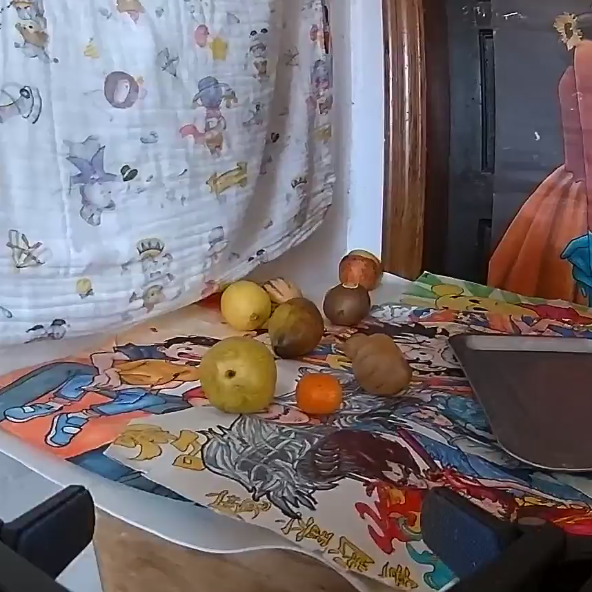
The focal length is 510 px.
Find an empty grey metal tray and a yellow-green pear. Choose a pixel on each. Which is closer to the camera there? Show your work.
Empty grey metal tray: at (570, 406), depth ≈ 36.8 cm
Yellow-green pear: at (238, 374), depth ≈ 32.7 cm
Comparison: 32.7 < 36.8
Answer: yellow-green pear
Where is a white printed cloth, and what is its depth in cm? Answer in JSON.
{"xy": [12, 94], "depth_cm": 30.6}
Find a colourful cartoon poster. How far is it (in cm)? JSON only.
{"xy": [322, 480], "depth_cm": 24.9}
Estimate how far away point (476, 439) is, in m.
0.319
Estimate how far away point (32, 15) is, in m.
0.294
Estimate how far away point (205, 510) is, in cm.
22.6
